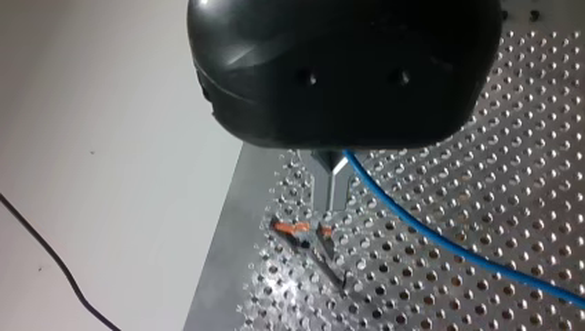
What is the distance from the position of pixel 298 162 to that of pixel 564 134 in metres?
0.25

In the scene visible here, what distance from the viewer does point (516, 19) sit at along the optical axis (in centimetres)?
44.7

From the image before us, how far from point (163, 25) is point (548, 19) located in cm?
141.3

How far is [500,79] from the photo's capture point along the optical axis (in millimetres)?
422

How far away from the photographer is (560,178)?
1.200ft

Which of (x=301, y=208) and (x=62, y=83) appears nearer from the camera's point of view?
(x=301, y=208)

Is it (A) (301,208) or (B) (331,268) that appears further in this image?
(A) (301,208)

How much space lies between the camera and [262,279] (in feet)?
1.30

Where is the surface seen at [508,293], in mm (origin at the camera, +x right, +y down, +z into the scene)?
(172, 93, 343)

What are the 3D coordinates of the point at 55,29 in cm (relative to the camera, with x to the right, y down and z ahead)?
(-91.6, -56.5, 159.5)

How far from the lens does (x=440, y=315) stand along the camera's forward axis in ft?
1.15

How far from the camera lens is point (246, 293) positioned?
394 millimetres

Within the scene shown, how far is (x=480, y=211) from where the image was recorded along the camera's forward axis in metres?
0.37

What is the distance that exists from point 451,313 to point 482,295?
29 millimetres

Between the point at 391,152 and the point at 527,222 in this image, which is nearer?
the point at 527,222

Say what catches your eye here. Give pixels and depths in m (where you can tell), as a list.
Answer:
- blue cable (440, 243)
- orange clip (293, 228): 0.403 m

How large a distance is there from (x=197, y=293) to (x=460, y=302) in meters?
0.24

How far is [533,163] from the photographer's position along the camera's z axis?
37.7 cm
